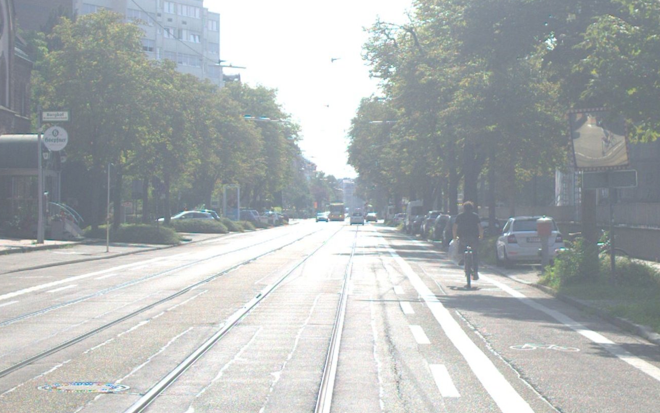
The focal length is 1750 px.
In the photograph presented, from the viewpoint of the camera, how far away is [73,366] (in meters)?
16.7

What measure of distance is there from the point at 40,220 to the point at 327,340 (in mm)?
52086

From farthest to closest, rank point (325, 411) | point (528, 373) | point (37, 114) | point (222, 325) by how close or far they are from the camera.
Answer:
point (37, 114)
point (222, 325)
point (528, 373)
point (325, 411)

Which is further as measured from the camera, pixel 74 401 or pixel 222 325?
pixel 222 325

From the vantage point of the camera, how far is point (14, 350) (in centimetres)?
1875

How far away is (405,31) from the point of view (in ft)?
237

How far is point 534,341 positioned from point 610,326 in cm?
358

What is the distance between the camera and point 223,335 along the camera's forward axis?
20802 mm

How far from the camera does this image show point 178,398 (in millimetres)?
14147

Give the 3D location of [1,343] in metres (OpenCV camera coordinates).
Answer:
(-3.67, 1.52, 19.49)

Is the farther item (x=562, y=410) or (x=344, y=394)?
(x=344, y=394)

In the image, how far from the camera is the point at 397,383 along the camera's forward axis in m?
15.4

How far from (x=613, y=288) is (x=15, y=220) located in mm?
43177

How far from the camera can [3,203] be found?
70.6 metres

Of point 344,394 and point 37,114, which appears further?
point 37,114

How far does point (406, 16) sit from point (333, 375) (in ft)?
195

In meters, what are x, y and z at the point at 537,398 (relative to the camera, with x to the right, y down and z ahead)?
(1.72, 1.59, 14.47)

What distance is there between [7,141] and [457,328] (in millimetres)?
50475

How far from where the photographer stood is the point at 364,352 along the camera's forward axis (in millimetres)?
18630

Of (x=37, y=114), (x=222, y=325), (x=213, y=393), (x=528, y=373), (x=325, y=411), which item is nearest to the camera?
(x=325, y=411)

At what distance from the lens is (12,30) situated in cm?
7201

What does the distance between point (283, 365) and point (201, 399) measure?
9.88 feet

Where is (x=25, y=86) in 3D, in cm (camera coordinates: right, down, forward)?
(-1294, -504, 7436)
